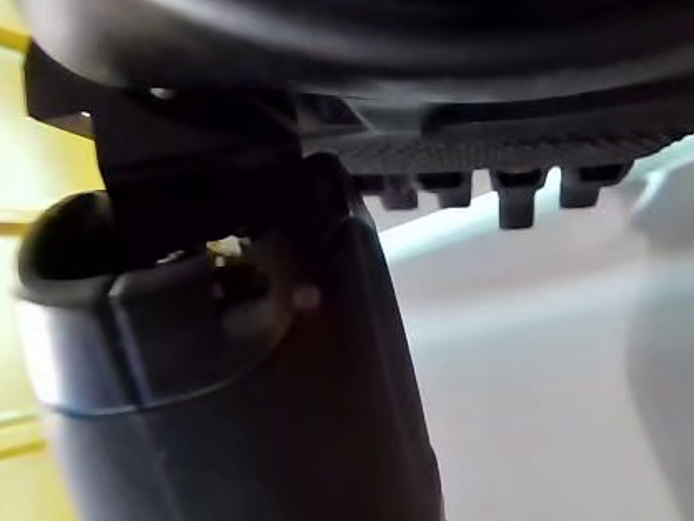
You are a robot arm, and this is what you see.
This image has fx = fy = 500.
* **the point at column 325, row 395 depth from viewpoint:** 2.7 inches
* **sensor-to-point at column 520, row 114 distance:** 2.6 inches
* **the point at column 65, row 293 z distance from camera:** 2.5 inches
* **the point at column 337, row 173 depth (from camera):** 2.9 inches
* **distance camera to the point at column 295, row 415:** 2.6 inches
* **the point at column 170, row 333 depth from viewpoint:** 2.3 inches
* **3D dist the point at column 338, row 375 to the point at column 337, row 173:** 1.1 inches
